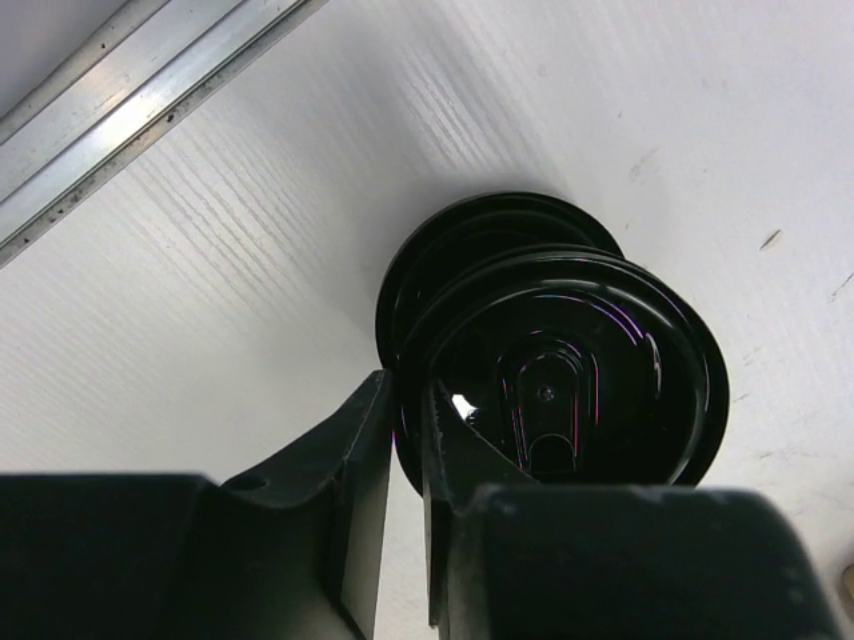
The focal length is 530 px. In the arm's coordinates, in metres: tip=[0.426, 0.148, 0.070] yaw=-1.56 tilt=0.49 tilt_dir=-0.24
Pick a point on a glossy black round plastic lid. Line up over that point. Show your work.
Glossy black round plastic lid: pixel (565, 354)
Where the gripper would land: (406, 386)
Error right in the image: about 0.044 m
Error up in the image: about 0.010 m
Image right, in the arm's axes = (cos(yaw), sin(yaw)) = (cos(-1.56), sin(-1.56)) = (0.011, -1.000)
Image up, in the arm's axes = (-sin(yaw), cos(yaw)) = (1.000, 0.011)
Move = error right * image right + error up * image up = 0.044 * (0.011, -1.000) + 0.010 * (1.000, 0.011) = (0.010, -0.044) m
Target = tip + move = (0.426, 0.148) + (0.010, -0.044) = (0.436, 0.104) m
Length of the move = sqrt(0.010^2 + (-0.044)^2) = 0.045 m
Lined up before moving (within 0.02 m)? 0.045 >= 0.02, so no
